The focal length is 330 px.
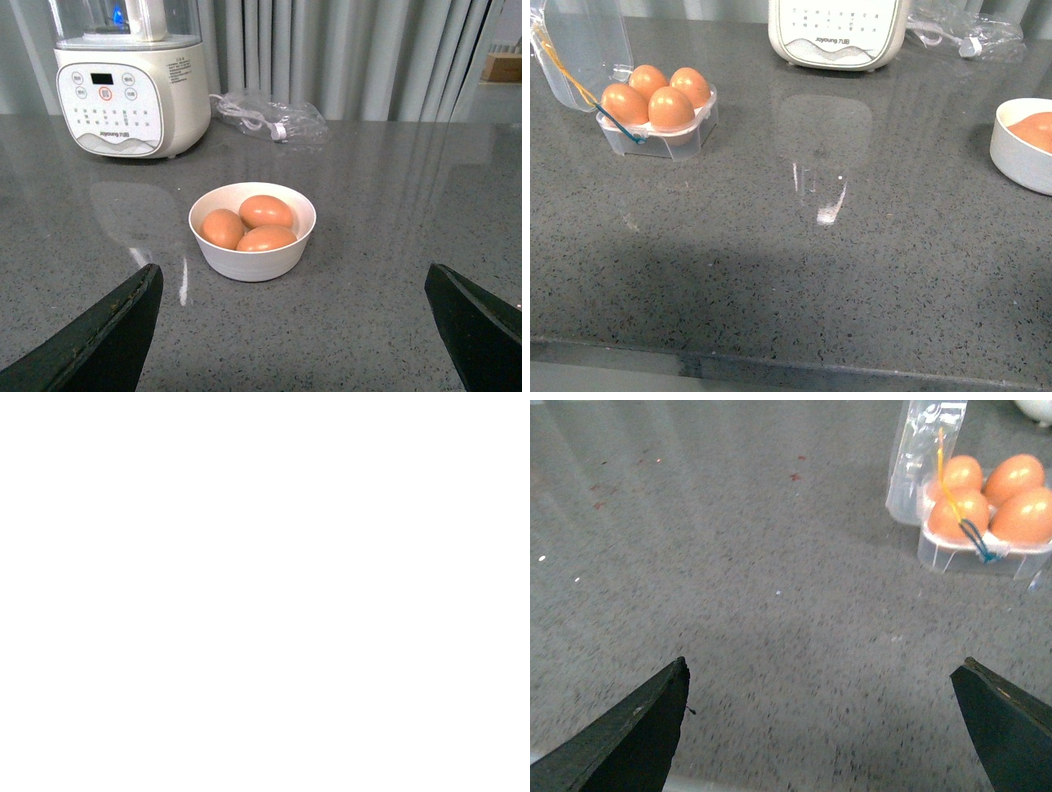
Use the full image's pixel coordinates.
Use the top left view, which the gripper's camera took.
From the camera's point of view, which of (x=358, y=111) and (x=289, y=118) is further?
(x=358, y=111)

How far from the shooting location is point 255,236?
28.0 centimetres

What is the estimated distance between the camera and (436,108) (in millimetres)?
697

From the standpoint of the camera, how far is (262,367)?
0.722 ft

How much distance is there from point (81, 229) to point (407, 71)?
67.2cm

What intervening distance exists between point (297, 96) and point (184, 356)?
0.593 metres

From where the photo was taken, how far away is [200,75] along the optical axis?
20.30 inches

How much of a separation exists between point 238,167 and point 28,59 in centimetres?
58.0

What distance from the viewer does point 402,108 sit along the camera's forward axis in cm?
71.7

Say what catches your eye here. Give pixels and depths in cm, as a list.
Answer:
- white bowl (252, 263): 26.6 cm

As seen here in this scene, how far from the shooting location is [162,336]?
24.0 cm

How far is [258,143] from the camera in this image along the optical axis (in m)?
0.592

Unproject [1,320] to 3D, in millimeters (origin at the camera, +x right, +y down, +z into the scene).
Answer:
(-203, 94, 251)

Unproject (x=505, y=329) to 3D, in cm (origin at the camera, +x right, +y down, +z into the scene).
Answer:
(5.4, 2.8, 7.1)

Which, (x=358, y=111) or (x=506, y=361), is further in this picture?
(x=358, y=111)

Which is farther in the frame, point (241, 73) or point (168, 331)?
point (241, 73)

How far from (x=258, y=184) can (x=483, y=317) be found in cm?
27.9

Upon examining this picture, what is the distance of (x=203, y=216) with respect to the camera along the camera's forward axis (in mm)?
317
